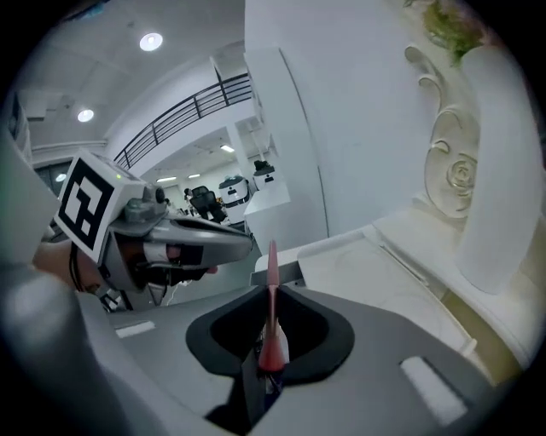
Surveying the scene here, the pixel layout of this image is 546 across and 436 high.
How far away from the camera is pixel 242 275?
1485 mm

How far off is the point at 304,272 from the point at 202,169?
4922 mm

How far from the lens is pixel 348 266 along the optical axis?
17.9cm

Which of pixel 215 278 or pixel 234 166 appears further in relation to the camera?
pixel 234 166

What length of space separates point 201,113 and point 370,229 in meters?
4.296

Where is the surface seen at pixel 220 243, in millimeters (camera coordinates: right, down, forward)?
(-48, 21, 114)

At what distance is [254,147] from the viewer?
354.0cm

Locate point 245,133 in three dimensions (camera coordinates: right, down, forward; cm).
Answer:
(-81.1, -263.6, 338.4)

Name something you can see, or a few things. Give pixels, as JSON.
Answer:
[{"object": "thin pink makeup stick", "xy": [271, 255]}]

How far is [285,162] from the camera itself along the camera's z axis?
842mm

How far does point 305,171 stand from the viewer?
2.800 ft

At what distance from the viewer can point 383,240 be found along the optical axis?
0.194 meters

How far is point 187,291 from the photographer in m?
1.386

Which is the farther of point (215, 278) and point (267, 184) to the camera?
point (267, 184)

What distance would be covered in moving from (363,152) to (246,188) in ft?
7.829

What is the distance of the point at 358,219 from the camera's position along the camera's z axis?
530 millimetres

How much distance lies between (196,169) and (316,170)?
458.4 centimetres

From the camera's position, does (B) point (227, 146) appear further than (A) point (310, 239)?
Yes
